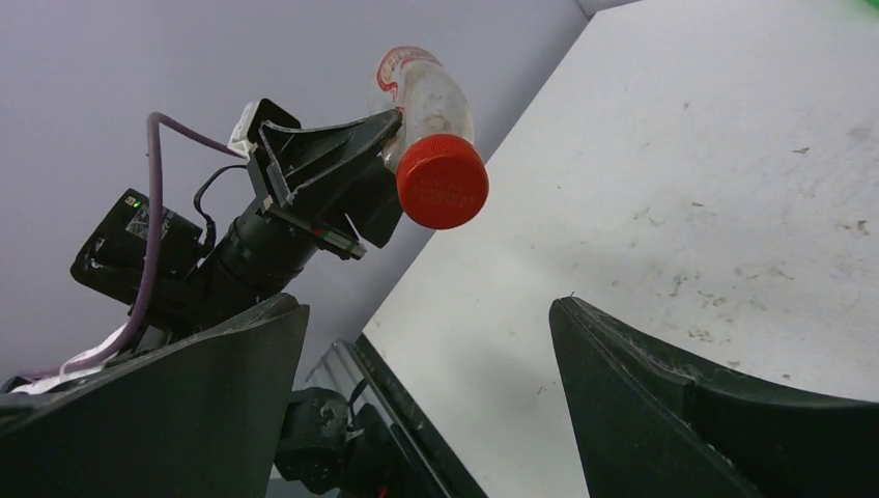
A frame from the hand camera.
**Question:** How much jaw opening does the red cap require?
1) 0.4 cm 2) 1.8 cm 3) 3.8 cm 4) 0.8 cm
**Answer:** 3) 3.8 cm

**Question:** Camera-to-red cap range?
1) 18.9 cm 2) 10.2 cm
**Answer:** 1) 18.9 cm

